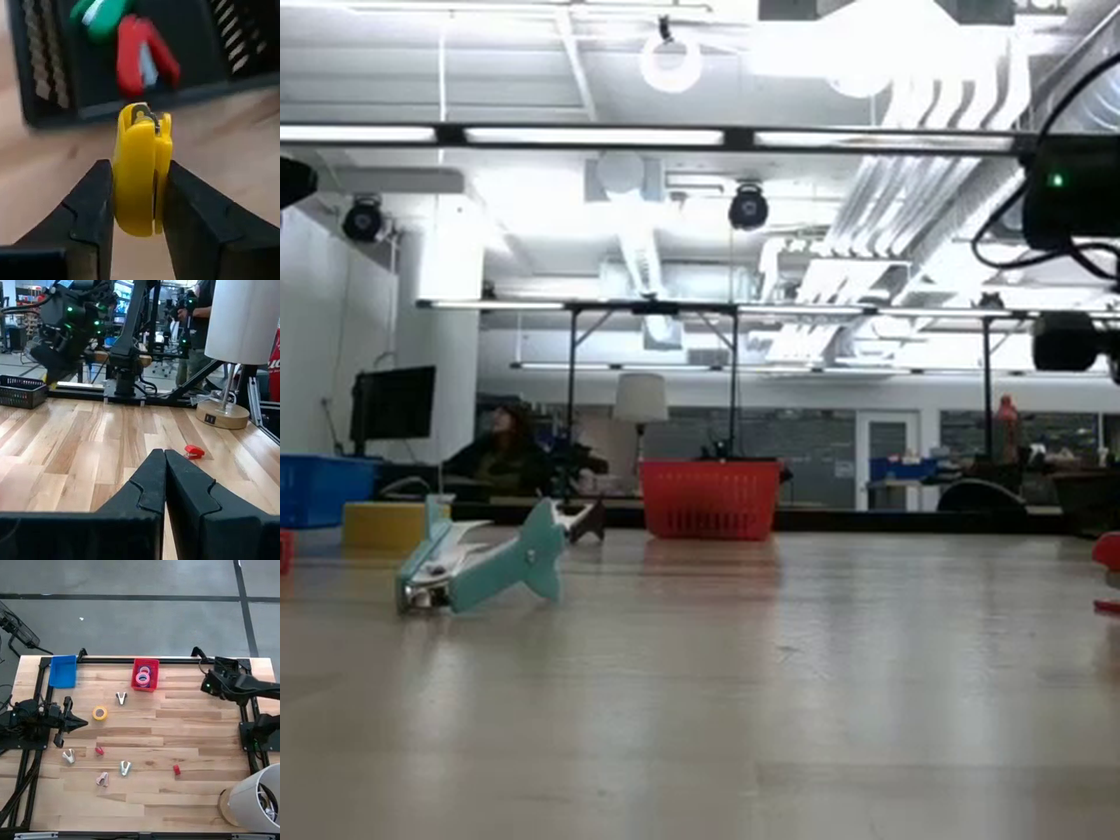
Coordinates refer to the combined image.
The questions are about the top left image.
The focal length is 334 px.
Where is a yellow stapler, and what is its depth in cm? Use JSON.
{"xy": [141, 172], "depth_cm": 9.3}
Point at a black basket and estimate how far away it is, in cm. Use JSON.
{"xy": [43, 100], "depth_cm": 14.2}
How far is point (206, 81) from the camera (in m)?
0.18
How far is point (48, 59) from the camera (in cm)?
16.2
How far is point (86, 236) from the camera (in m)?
0.06
